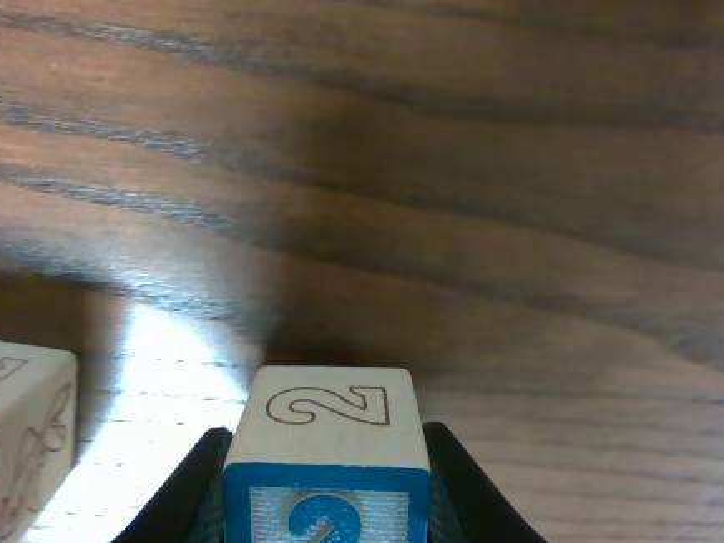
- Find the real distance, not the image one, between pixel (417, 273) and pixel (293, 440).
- They're about 4.5 cm apart.
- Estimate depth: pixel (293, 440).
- Pixel (293, 440) sits about 7.8 cm away.
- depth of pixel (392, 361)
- It's about 11.2 cm away.
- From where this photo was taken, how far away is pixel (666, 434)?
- It's roughly 12.0 cm from the lens.
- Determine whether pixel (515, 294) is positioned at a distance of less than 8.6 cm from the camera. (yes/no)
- No
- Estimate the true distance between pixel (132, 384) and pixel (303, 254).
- Approximately 4.5 cm.
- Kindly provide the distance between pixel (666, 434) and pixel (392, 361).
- About 6.2 cm.
